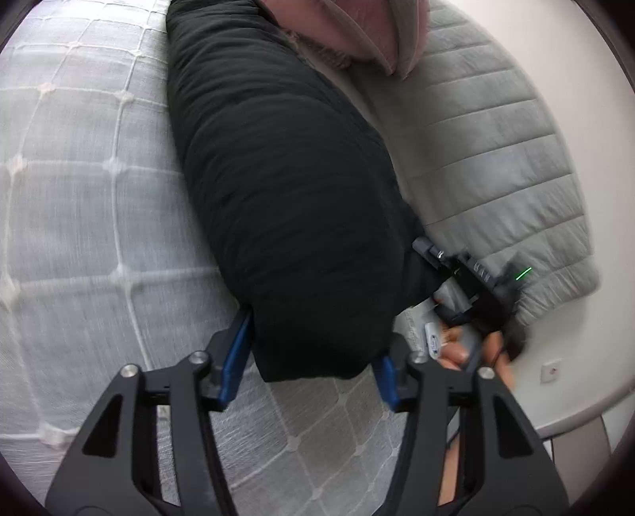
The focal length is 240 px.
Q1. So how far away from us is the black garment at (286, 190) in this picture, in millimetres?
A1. Depth: 93 millimetres.

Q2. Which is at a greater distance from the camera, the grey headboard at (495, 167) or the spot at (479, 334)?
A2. The farther one is the grey headboard at (495, 167).

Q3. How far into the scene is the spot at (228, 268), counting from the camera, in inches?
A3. Roughly 4.1 inches.

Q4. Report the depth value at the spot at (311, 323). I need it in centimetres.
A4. It's about 9.1 centimetres away.

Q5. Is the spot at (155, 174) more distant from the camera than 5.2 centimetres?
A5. yes

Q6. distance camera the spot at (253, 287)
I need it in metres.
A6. It's roughly 0.096 metres from the lens.

